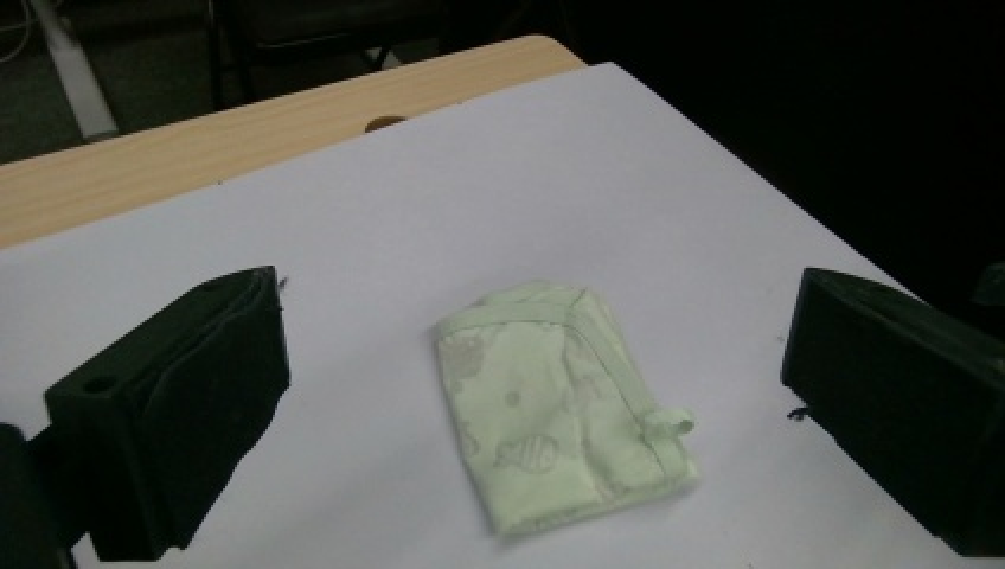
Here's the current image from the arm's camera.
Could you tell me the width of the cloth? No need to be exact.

Approx. 11cm

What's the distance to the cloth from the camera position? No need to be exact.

Approx. 27cm

